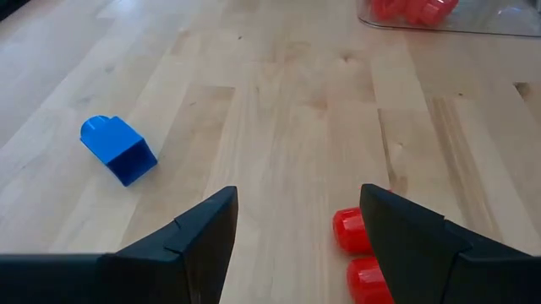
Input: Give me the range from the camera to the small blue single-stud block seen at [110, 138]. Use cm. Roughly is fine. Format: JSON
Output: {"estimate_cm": 20}
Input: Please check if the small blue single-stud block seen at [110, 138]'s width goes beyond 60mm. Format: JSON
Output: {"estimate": false}
